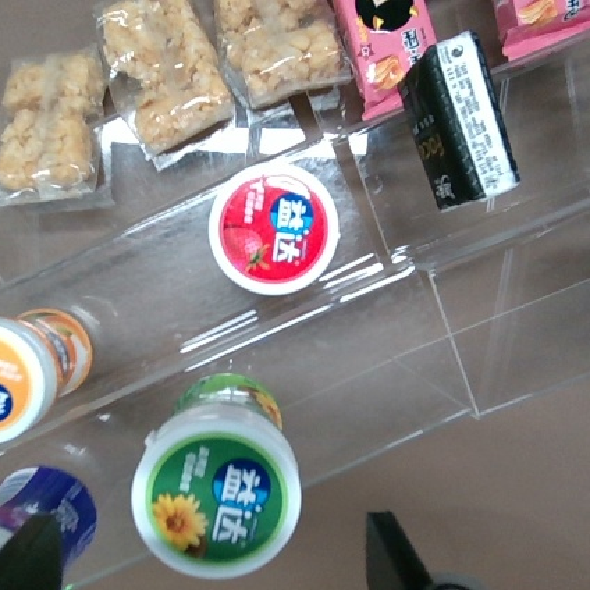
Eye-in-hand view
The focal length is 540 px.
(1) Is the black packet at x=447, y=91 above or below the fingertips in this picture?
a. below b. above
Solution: b
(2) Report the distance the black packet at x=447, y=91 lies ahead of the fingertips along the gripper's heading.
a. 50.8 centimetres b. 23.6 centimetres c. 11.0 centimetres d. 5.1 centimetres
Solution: c
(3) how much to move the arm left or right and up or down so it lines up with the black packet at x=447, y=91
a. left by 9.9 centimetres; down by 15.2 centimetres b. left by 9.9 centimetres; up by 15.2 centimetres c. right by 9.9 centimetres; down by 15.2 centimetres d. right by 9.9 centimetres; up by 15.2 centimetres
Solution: d
